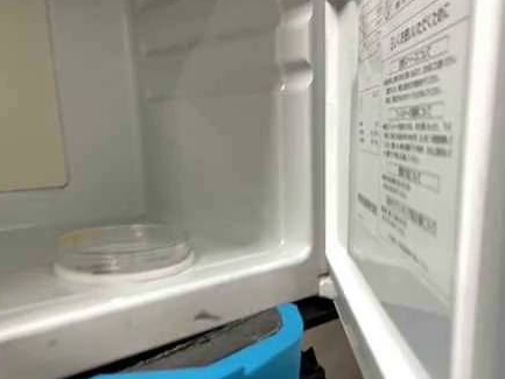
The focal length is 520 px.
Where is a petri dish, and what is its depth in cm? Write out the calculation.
Location: (79, 253)
Endpoints: (55, 259), (190, 247)
Apparent span = sqrt((190 - 55)^2 + (259 - 247)^2) = 136 px
Actual span: about 8.5 cm
Distance from the camera = focal length * actual span / apparent span = 520 * 8.5 / 136 = 32.5 cm
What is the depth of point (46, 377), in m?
0.265
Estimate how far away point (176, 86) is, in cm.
46.1
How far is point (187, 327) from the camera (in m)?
0.313
